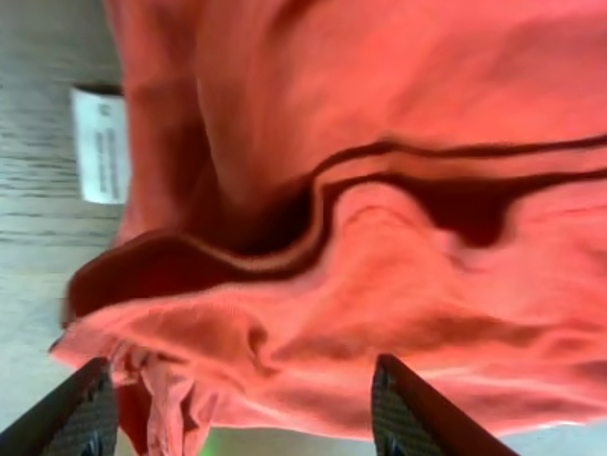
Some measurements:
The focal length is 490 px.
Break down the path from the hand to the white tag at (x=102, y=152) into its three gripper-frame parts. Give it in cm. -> 3.4 cm left, 3.1 cm up and 4.2 cm forward.
